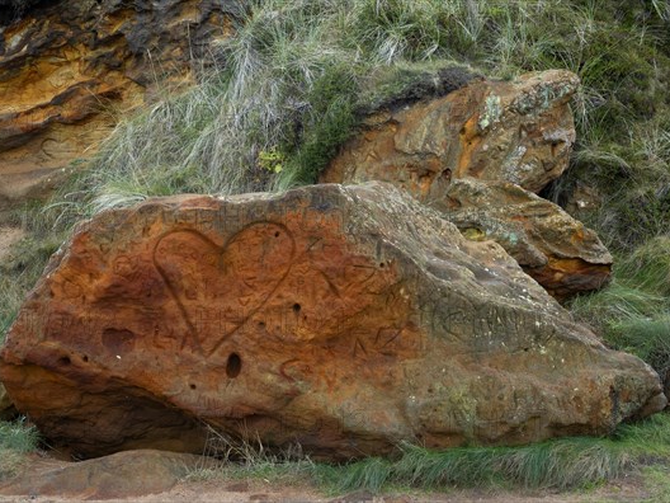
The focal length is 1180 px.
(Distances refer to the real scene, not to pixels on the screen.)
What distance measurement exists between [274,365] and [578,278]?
2748 millimetres

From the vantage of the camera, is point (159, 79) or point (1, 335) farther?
point (159, 79)

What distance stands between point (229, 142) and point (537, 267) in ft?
10.3

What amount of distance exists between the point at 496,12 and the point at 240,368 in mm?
5322

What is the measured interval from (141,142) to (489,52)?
319cm

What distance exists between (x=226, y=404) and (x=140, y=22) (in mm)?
6438

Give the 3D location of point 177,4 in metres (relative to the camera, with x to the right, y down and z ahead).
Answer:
(-1.54, -2.41, 11.54)

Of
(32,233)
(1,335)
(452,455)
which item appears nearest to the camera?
(452,455)

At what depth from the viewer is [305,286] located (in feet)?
19.3

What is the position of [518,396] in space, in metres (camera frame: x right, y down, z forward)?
(0.90, 0.71, 5.83)

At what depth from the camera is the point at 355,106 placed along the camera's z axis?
9.03 metres

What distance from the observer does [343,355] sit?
597 cm

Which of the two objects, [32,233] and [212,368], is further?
[32,233]

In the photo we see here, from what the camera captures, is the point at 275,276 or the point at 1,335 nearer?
the point at 275,276

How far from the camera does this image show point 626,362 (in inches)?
239

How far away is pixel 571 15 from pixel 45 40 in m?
5.07

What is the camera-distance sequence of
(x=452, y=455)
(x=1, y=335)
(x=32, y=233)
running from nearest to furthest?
1. (x=452, y=455)
2. (x=1, y=335)
3. (x=32, y=233)

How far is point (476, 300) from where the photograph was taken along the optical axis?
5971mm

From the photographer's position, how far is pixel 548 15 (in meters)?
10.4

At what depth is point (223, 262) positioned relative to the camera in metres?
5.97

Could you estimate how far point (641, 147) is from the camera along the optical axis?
30.5ft

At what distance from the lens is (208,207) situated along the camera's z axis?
5.92 m

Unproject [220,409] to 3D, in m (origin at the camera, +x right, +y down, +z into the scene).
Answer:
(-0.58, 0.80, 6.00)
